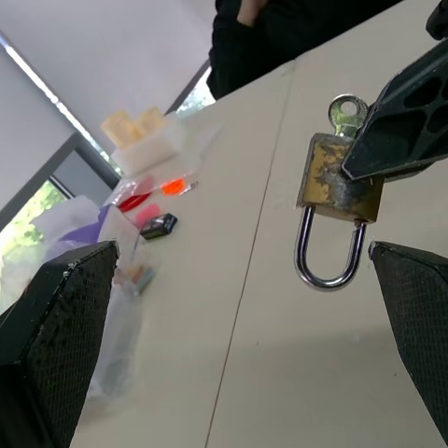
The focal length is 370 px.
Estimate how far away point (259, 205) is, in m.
0.38
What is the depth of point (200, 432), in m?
0.24
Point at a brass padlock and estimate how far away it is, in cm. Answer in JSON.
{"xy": [331, 195], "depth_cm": 10.8}
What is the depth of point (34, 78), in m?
0.90
